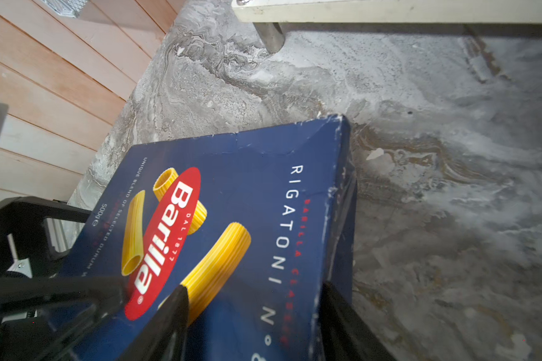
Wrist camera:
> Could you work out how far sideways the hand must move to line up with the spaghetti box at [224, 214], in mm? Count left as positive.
12
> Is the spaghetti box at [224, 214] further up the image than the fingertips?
yes
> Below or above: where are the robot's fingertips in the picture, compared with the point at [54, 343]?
above
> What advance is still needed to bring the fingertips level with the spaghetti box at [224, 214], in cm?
3.1
